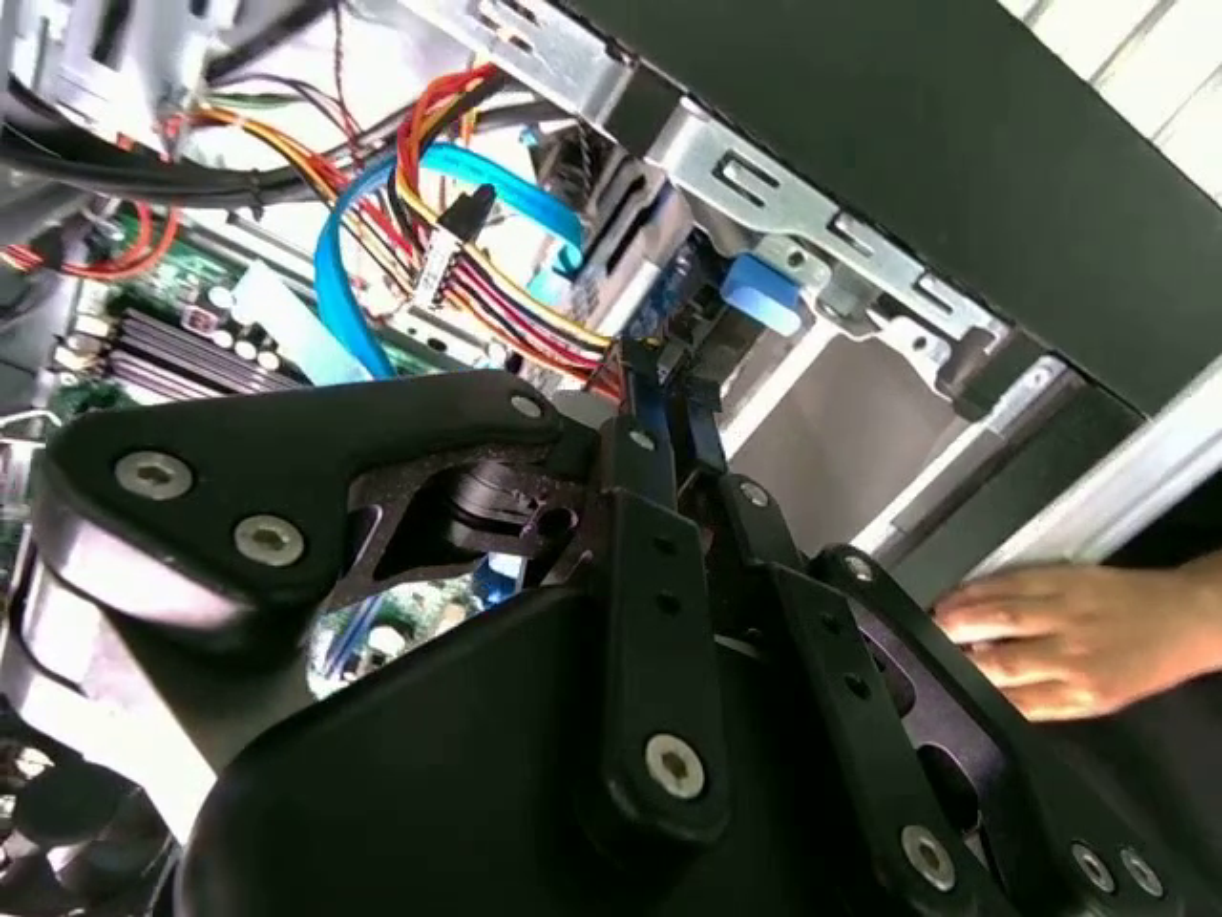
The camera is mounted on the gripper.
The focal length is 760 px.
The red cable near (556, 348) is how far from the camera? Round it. From where the picture was taken, the red cable near (556, 348) is about 15 cm away.
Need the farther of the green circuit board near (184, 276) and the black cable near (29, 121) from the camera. Out of the green circuit board near (184, 276) and the black cable near (29, 121), the one further from the camera is the green circuit board.
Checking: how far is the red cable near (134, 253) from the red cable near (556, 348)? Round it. Measured in 3D, the distance from the red cable near (134, 253) to the red cable near (556, 348) is 20 cm.
